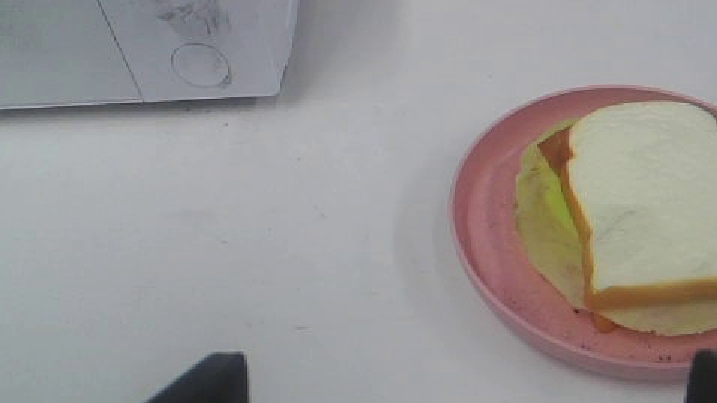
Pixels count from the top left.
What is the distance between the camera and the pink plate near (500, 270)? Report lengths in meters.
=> About 0.433 m.
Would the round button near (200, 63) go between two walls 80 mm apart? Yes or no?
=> Yes.
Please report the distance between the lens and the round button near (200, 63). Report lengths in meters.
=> About 0.492 m.
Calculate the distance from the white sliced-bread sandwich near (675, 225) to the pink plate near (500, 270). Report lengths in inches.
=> About 4.0 in.
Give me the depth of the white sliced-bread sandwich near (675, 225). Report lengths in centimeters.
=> About 39.8 cm.
